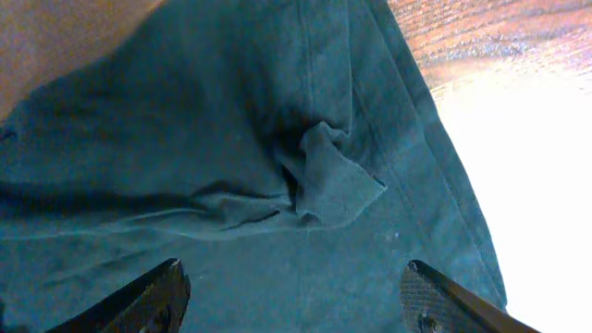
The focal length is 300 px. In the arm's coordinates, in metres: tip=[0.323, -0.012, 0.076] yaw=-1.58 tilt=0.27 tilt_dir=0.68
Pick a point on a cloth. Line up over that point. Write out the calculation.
Cloth: pixel (247, 129)
Going straight down, the gripper lands at: (317, 198)
Gap right in the picture ≈ -0.042 m
Gap up in the picture ≈ 0.037 m
Picture right, in the arm's axes = (cos(yaw), sin(yaw)) = (cos(-1.58), sin(-1.58)) = (-0.009, -1.000)
Picture up, in the arm's axes = (-sin(yaw), cos(yaw)) = (1.000, -0.009)
Move = gap right * picture right + gap up * picture up = -0.042 * (-0.009, -1.000) + 0.037 * (1.000, -0.009) = (0.037, 0.042) m
New position = tip + move = (0.323, -0.012) + (0.037, 0.042) = (0.360, 0.030) m
Distance to move = sqrt(0.037^2 + 0.042^2) = 0.056 m
Lined up before moving (within 0.02 m)? 0.056 >= 0.02, so no
